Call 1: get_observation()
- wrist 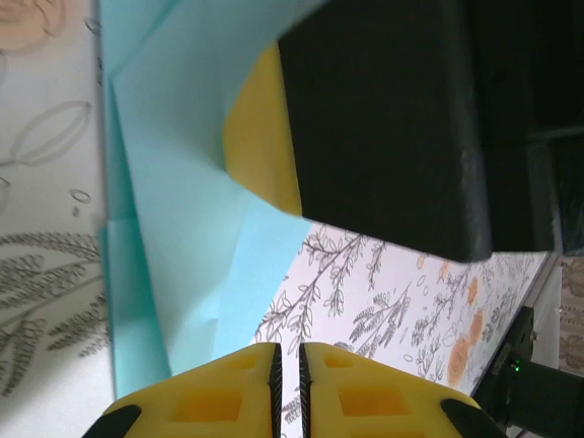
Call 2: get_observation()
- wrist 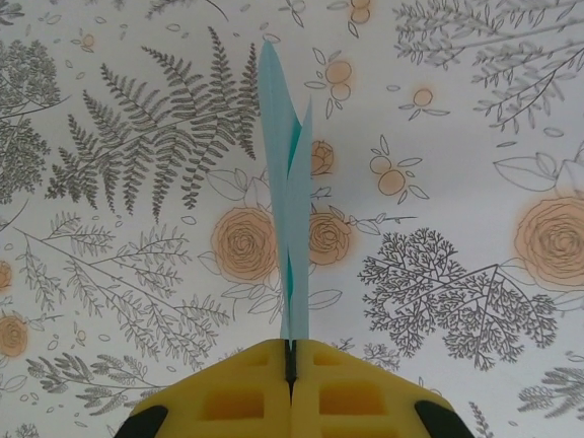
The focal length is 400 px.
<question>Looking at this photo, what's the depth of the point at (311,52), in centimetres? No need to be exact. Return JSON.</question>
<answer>{"estimate_cm": 20}</answer>
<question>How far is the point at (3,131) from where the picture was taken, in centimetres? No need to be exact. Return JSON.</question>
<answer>{"estimate_cm": 25}</answer>
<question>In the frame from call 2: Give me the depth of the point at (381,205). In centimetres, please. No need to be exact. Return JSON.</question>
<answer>{"estimate_cm": 19}</answer>
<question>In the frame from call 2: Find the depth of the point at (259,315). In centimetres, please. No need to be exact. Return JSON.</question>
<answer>{"estimate_cm": 21}</answer>
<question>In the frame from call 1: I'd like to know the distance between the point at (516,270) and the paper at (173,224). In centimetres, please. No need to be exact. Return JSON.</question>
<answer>{"estimate_cm": 40}</answer>
